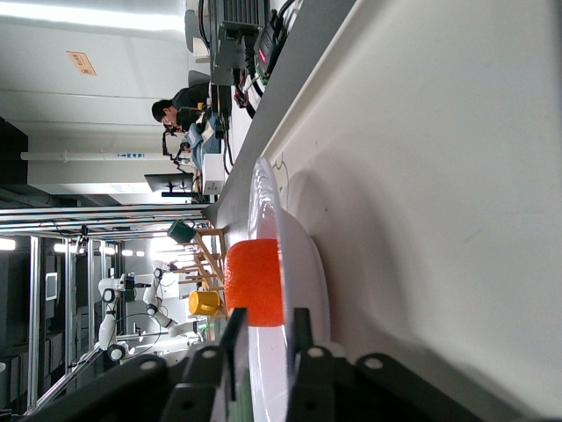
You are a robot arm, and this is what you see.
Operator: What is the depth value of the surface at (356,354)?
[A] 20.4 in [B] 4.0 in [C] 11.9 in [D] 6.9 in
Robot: D
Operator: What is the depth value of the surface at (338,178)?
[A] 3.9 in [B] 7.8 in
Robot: B
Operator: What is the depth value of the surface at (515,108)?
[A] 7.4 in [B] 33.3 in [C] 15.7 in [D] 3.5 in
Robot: D
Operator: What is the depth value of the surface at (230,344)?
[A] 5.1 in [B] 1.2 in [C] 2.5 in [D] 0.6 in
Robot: A
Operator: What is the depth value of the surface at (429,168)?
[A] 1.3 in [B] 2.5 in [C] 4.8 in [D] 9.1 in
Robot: C
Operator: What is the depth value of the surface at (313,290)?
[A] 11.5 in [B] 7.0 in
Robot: B
